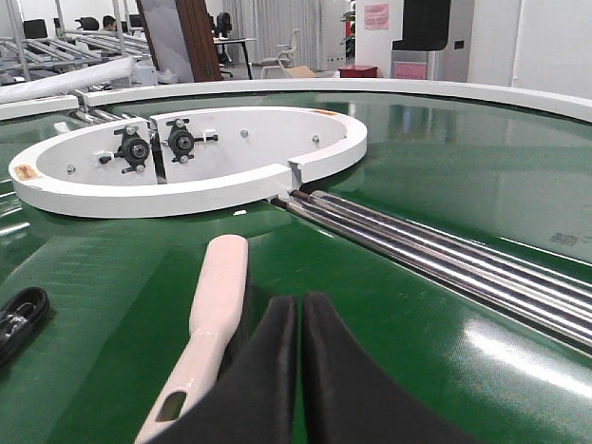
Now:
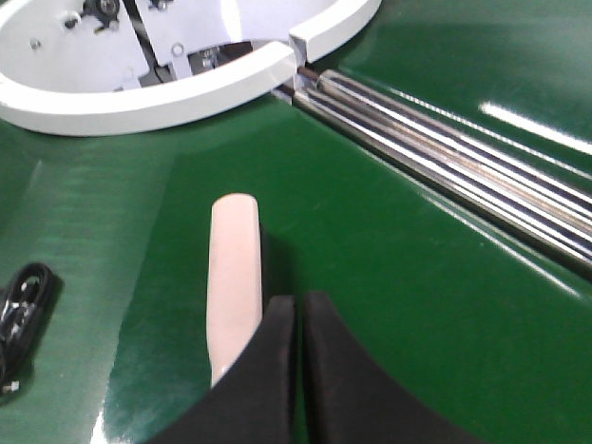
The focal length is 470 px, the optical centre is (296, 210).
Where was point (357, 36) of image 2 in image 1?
[344, 174]
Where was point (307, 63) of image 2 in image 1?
[301, 186]
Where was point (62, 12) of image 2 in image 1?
[99, 151]
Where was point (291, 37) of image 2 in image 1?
[289, 163]
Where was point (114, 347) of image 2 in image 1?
[94, 359]
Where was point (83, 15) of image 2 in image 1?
[116, 156]
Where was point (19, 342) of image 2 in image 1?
[4, 346]
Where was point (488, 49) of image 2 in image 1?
[451, 186]
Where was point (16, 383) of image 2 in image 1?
out of view
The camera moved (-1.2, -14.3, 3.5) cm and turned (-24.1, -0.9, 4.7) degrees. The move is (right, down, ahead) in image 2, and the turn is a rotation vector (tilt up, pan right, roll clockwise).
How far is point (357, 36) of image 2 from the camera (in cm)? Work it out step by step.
In image 1: (344, 174)
Lens distortion: small
Without the rotation = (344, 174) rotated by (24.1, 0.9, -4.7) degrees = (346, -50)
Shift in y = -50 - 36 = -86 px
Pixels from centre = -50 - 210 = -260 px
Depth = (focal length * move down - pixels from centre * move ahead) / shift = (470 * (-14.3) - (-260) * 3.5) / (-86) = (-6721 - (-910)) / (-86) = -5811 / (-86) = 67.6 cm
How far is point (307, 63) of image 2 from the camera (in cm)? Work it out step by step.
In image 1: (301, 186)
Lens distortion: small
Without the rotation = (301, 186) rotated by (24.1, 0.9, -4.7) degrees = (298, -30)
Shift in y = -30 - 63 = -93 px
Pixels from centre = -30 - 210 = -240 px
Depth = (focal length * move down - pixels from centre * move ahead) / shift = (470 * (-14.3) - (-240) * 3.5) / (-93) = (-6721 - (-840)) / (-93) = -5881 / (-93) = 63.2 cm
